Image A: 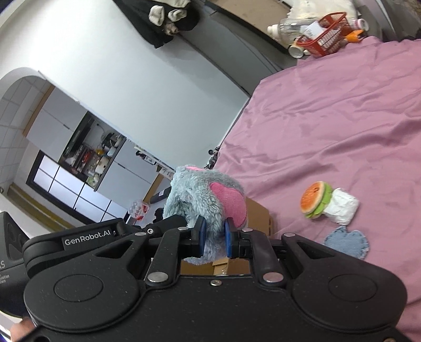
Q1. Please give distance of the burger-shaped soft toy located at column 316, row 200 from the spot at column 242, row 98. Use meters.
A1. ~1.57 meters

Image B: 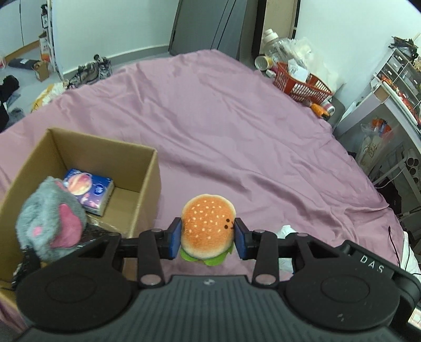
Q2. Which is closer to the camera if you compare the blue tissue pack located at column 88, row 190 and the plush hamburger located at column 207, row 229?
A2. the plush hamburger

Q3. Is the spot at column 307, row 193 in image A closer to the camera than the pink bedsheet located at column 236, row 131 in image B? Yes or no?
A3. yes

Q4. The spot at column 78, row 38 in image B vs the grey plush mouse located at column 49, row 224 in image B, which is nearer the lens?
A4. the grey plush mouse located at column 49, row 224 in image B

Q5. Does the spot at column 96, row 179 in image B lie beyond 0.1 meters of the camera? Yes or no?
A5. yes

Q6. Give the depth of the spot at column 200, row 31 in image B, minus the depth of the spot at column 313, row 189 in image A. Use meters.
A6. 0.84 meters

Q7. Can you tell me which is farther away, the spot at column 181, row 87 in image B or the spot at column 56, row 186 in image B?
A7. the spot at column 181, row 87 in image B

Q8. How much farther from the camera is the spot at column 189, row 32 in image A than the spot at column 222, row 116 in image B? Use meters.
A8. 0.84 meters

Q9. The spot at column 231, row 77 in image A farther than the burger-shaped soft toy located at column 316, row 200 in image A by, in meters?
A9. ~1.31 meters

